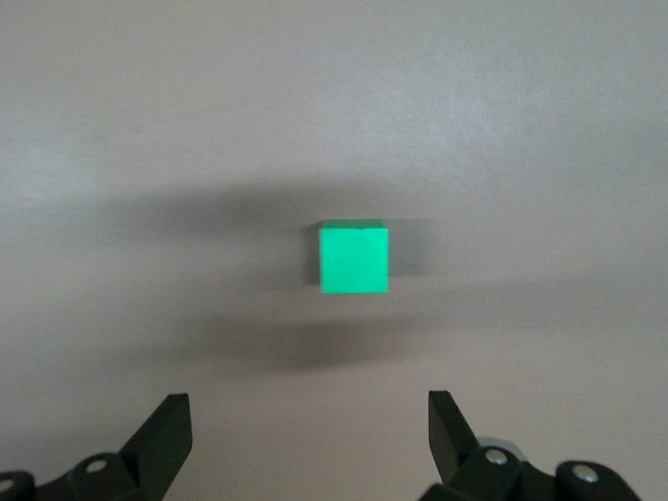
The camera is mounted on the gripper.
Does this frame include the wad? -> no
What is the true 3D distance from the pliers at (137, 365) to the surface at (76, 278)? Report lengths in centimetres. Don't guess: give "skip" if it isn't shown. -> skip
